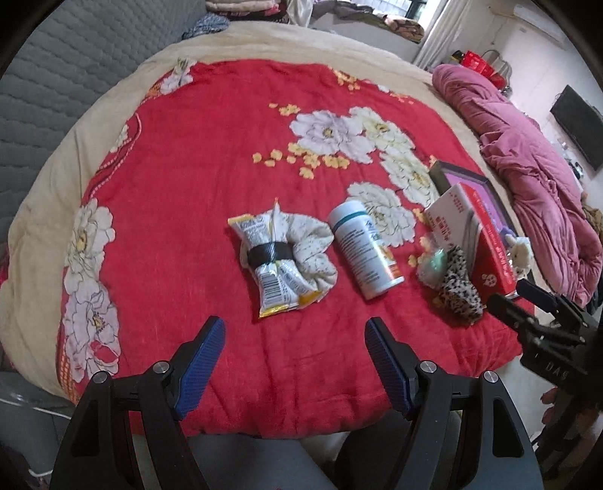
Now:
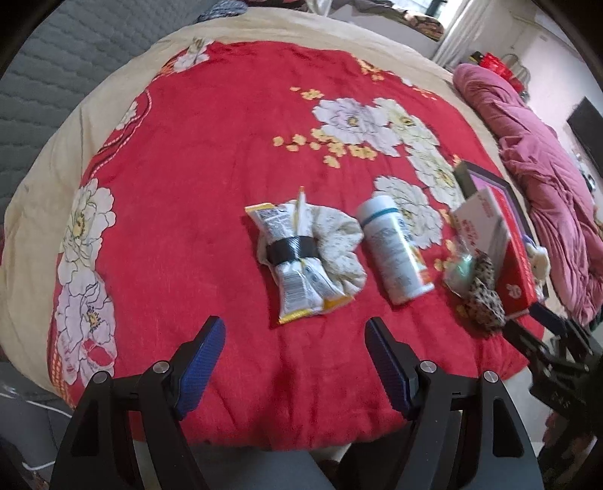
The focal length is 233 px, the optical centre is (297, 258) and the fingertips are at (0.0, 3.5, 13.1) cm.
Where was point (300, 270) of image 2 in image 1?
[275, 270]
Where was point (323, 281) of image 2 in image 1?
[297, 280]
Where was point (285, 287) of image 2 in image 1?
[263, 286]
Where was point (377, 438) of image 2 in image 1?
[363, 426]
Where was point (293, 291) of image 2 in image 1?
[270, 289]
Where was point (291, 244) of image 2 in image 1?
[268, 248]
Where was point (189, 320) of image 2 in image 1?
[184, 321]
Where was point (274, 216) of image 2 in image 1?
[252, 226]
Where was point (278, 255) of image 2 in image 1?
[257, 259]
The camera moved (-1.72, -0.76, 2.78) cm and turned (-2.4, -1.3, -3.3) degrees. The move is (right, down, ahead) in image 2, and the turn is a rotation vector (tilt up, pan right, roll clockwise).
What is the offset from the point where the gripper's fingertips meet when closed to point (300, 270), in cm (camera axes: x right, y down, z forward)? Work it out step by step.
Same point in image 1: (275, 270)
Lens distortion: small
Corrected for the turn = (275, 270) rotated by (2.4, 1.3, 3.3) degrees = (280, 259)
Parallax in x = 280 - 300 = -20 px
Pixels from centre = 280 - 297 = -17 px
Depth = (focal length * move right - pixels from centre * move ahead) / parallax = (233 * (-1.72) - (-17) * 2.78) / (-20) = (-400.76 - (-47.26)) / (-20) = -353.5 / (-20) = 17.7 cm
Right of the camera = (x - centre x) * depth / focal length = (300 - 297) * 17.7 / 233 = 0.2 cm
Down from the camera = (y - centre y) * depth / focal length = (270 - 258) * 17.7 / 233 = 0.9 cm
Offset = (right, down, depth) - fingertips = (0.2, 0.9, 17.7) - (0.0, 3.5, 13.1) = (0.2, -2.6, 4.6) cm
Between the fingers? no
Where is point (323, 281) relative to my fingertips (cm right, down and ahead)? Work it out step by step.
Same point in image 1: (297, 280)
Lens distortion: small
Corrected for the turn = (297, 280) rotated by (2.4, 1.3, 3.3) degrees = (301, 270)
Parallax in x = 301 - 323 = -22 px
Pixels from centre = 301 - 297 = 4 px
Depth = (focal length * move right - pixels from centre * move ahead) / parallax = (233 * (-1.72) - 4 * 2.78) / (-22) = (-400.76 - 11.12) / (-22) = -411.88 / (-22) = 18.7 cm
Right of the camera = (x - centre x) * depth / focal length = (323 - 297) * 18.7 / 233 = 2.1 cm
Down from the camera = (y - centre y) * depth / focal length = (281 - 258) * 18.7 / 233 = 1.8 cm
Offset = (right, down, depth) - fingertips = (2.1, 1.8, 18.7) - (0.0, 3.5, 13.1) = (2.1, -1.7, 5.6) cm
Between the fingers? no
